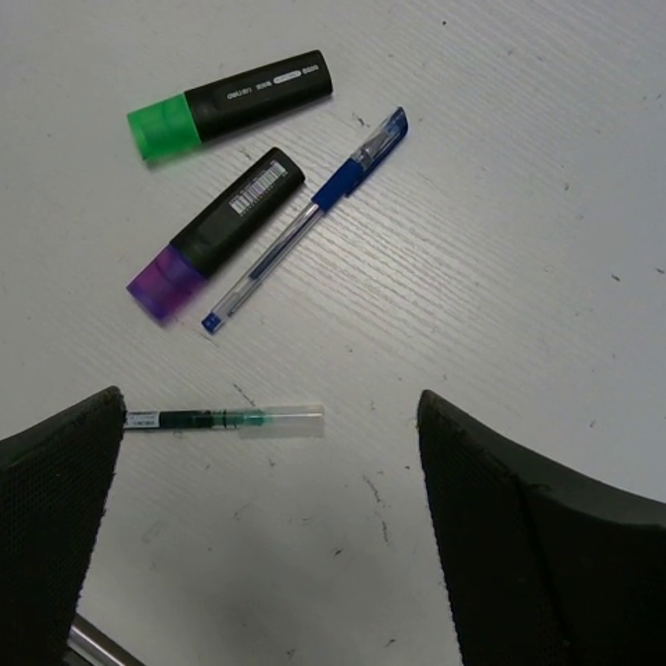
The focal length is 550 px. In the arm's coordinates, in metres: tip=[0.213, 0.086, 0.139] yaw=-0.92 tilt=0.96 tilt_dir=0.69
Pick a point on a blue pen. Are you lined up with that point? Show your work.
Blue pen: at (389, 135)
Where the gripper would land if lowered straight down: (295, 392)
Offset right in the image ≈ 0.047 m
Offset up in the image ≈ 0.131 m
Image right, in the arm's axes = (cos(yaw), sin(yaw)) = (cos(-0.92), sin(-0.92)) = (0.606, -0.796)
Image up, in the arm's axes = (-sin(yaw), cos(yaw)) = (0.796, 0.606)
Move = offset right · image right + offset up · image up = 0.047 · (0.606, -0.796) + 0.131 · (0.796, 0.606) = (0.133, 0.042) m
Goal = tip + move = (0.213, 0.086) + (0.133, 0.042) = (0.346, 0.128) m
Length of the move = √(0.133² + 0.042²) = 0.139 m
Lined up (within 0.02 m)? 0.139 ≥ 0.02, so no
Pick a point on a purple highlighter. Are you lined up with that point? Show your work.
Purple highlighter: at (197, 253)
Where the gripper would land if lowered straight down: (295, 392)
Offset right in the image ≈ -0.047 m
Offset up in the image ≈ 0.069 m
Image right, in the arm's axes = (cos(yaw), sin(yaw)) = (cos(-0.92), sin(-0.92)) = (0.606, -0.796)
Image up, in the arm's axes = (-sin(yaw), cos(yaw)) = (0.796, 0.606)
Move = offset right · image right + offset up · image up = -0.047 · (0.606, -0.796) + 0.069 · (0.796, 0.606) = (0.026, 0.079) m
Goal = tip + move = (0.213, 0.086) + (0.026, 0.079) = (0.239, 0.165) m
Length of the move = √(0.026² + 0.079²) = 0.083 m
Lined up (within 0.02 m)? 0.083 ≥ 0.02, so no
